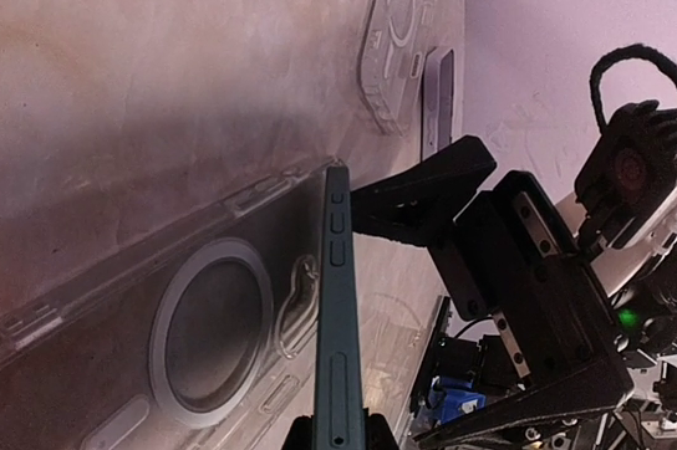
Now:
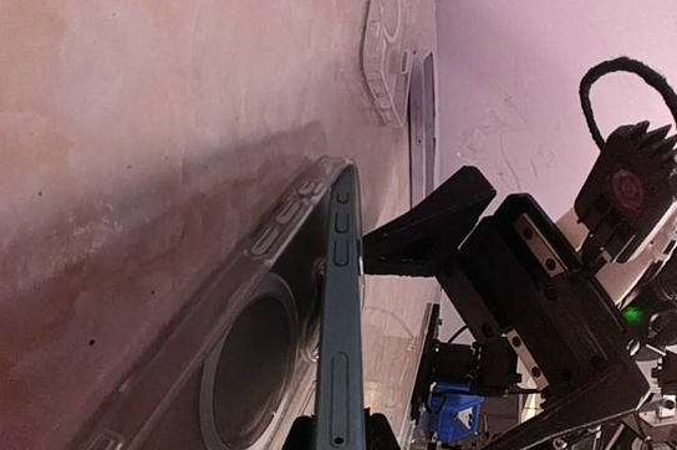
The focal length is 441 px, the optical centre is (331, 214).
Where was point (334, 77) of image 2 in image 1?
[319, 99]
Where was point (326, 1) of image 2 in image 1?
[313, 18]
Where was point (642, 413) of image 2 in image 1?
[645, 422]
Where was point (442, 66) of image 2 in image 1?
[470, 57]
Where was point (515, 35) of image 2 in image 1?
[548, 29]
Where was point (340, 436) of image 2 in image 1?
on the gripper
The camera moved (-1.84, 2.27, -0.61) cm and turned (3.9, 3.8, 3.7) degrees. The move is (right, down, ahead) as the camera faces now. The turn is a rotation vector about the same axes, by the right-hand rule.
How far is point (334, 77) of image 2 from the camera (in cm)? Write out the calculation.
Same point in image 1: (319, 99)
Lens distortion: small
Corrected for the turn = (319, 99) rotated by (-3.9, -3.8, -3.7) degrees = (284, 132)
Shift in y = 132 − 77 = 55 px
Pixels from centre = 132 − 214 = -82 px
Depth = (focal length × move down − pixels from centre × move ahead) / shift = (441 × 2.27 − (-82) × (-0.61)) / 55 = (1001.07 − 50.02) / 55 = 951.05 / 55 = 17.3 cm
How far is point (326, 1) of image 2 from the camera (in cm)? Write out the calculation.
Same point in image 1: (313, 18)
Lens distortion: too large to triangulate
Estimated depth ≈ 15.4 cm
